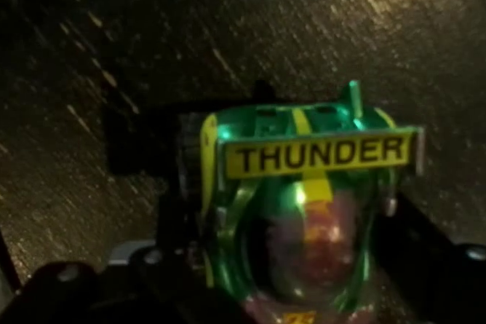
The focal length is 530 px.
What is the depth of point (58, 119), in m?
0.168
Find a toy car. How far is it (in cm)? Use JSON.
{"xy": [294, 169], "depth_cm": 13.1}
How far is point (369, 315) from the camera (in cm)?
15.5
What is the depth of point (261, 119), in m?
0.142
